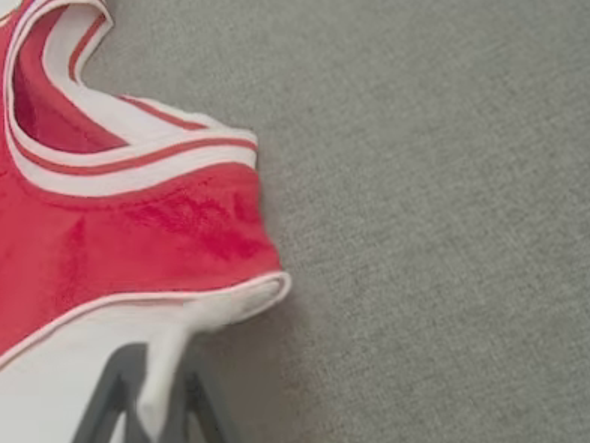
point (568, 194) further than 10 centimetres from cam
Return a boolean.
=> true
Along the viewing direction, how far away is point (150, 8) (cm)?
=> ~32.6 centimetres
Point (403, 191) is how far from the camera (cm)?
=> ~22.7 centimetres
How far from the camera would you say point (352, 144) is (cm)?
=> ~24.3 centimetres
